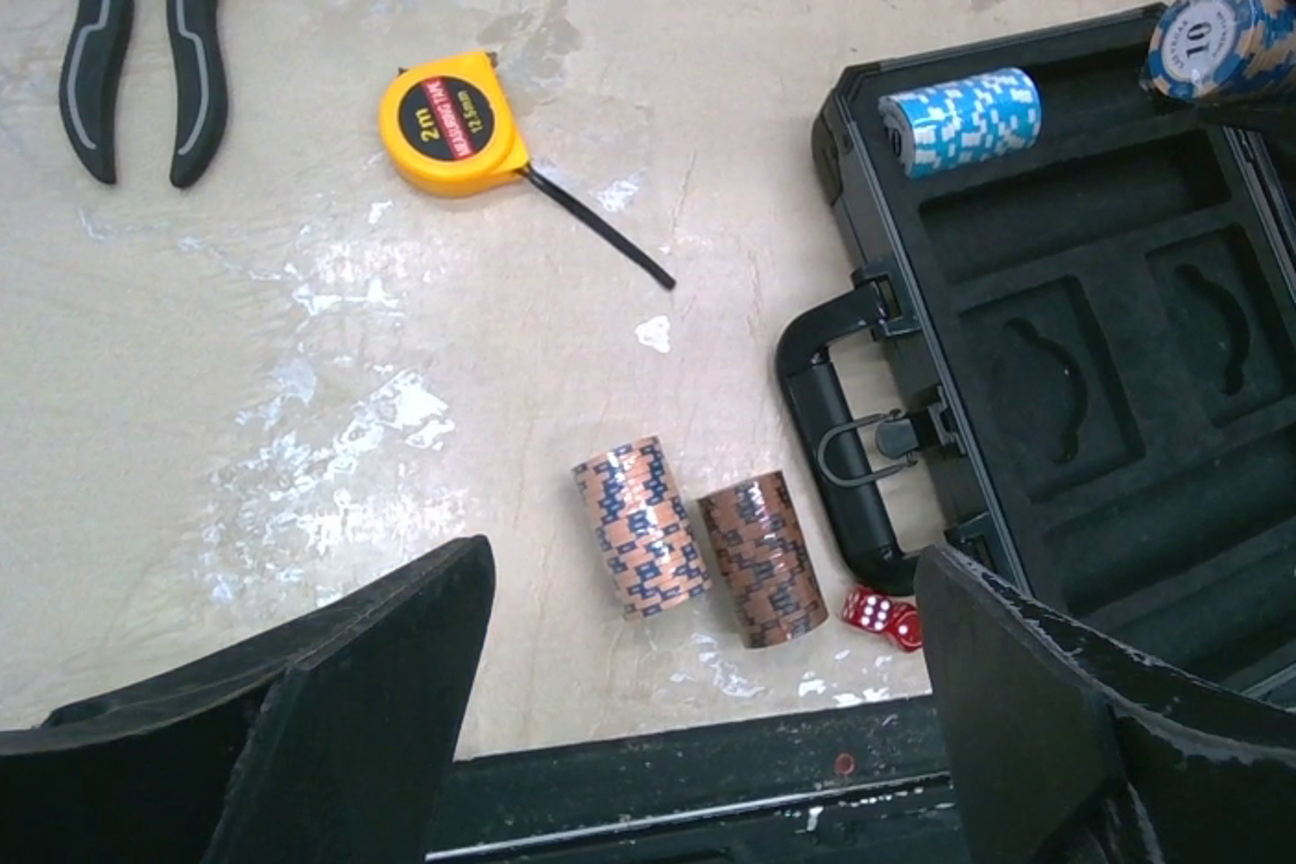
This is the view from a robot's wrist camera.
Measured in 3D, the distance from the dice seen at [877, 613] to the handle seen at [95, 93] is 0.40 m.
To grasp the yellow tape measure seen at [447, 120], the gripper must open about 0.06 m.
